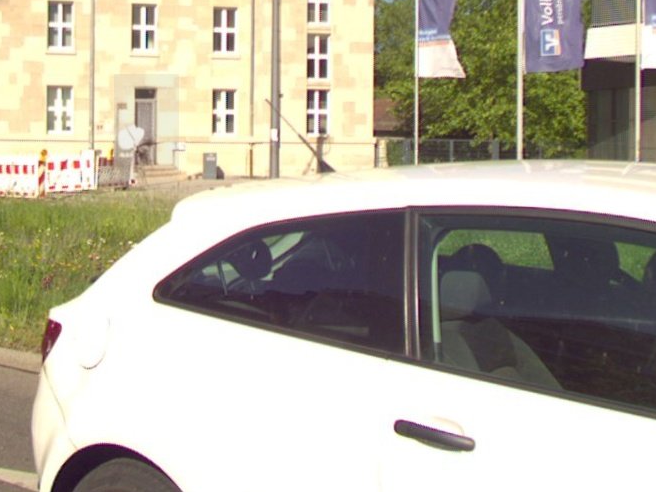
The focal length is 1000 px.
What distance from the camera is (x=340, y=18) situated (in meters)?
42.9

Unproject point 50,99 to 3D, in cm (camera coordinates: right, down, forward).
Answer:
(-1174, -598, 4083)

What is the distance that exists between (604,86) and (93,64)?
66.4 ft

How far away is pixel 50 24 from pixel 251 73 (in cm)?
899

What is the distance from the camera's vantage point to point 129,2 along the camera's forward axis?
41135 mm

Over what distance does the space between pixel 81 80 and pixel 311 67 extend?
13.3 metres

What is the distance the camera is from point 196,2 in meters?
42.1

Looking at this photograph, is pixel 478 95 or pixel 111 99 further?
pixel 478 95

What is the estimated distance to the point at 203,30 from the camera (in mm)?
42371

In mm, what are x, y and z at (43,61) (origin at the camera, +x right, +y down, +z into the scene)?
(-11824, -7420, 40008)

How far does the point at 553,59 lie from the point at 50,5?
23.8m

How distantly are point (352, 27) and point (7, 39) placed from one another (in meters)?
14.8

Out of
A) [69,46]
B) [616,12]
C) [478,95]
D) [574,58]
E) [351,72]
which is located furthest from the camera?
[478,95]

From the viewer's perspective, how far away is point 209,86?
42643 millimetres

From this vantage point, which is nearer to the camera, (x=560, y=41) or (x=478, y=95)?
(x=560, y=41)

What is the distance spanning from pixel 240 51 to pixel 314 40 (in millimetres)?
3245

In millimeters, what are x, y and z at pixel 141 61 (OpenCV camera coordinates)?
(-7918, -7583, 41490)

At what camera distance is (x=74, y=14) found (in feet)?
132

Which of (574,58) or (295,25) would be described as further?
(295,25)

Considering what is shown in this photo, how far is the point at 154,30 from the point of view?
41.8 m

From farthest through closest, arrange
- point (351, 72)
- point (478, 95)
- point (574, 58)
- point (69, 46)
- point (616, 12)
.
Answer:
point (478, 95), point (351, 72), point (69, 46), point (616, 12), point (574, 58)

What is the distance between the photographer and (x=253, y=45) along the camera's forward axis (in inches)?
1698

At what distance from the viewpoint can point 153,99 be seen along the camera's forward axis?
42.1m
